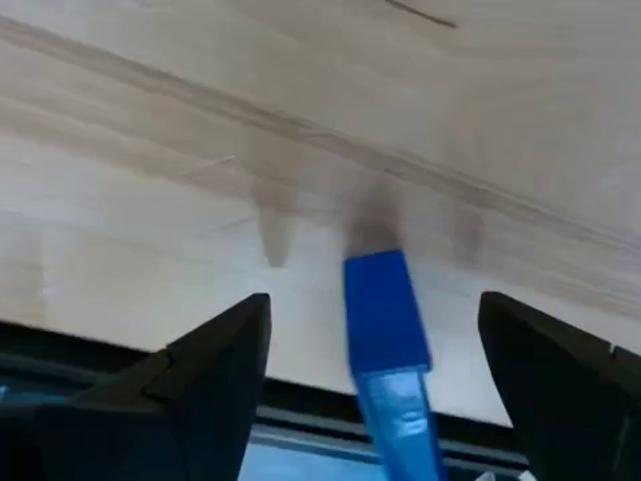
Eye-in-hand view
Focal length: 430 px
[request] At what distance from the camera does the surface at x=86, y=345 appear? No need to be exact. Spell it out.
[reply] one hundred forty-five millimetres
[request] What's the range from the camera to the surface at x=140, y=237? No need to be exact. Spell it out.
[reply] one hundred fifteen millimetres
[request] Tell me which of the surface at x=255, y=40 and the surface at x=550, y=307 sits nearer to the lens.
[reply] the surface at x=255, y=40
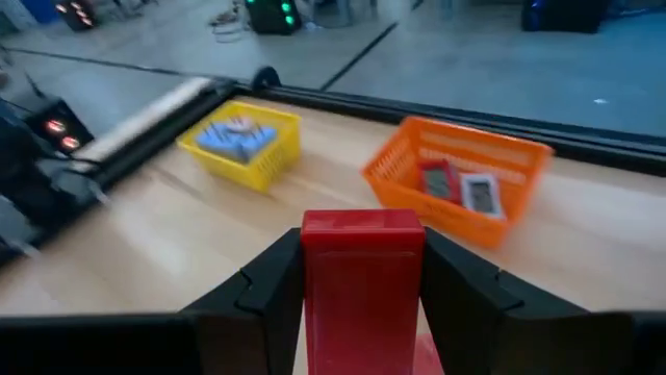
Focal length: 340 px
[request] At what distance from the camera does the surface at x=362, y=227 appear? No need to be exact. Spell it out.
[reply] ninety-two millimetres
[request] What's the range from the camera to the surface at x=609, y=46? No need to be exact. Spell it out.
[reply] two thousand sixty-nine millimetres
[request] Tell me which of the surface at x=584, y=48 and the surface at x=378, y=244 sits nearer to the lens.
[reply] the surface at x=378, y=244
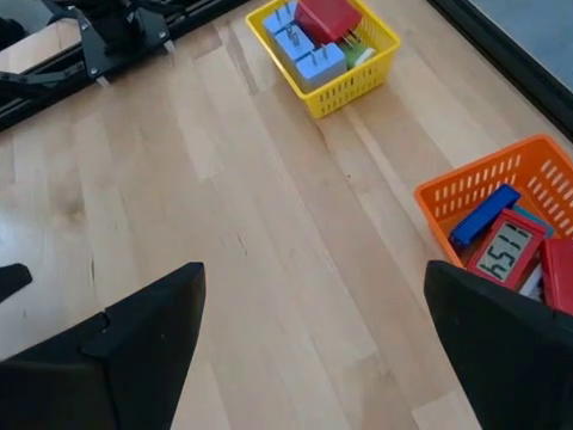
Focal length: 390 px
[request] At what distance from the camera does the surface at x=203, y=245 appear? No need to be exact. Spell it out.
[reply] four hundred millimetres
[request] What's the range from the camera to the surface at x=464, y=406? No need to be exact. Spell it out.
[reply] two hundred eighty-nine millimetres
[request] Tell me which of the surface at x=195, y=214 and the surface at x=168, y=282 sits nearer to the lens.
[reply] the surface at x=168, y=282
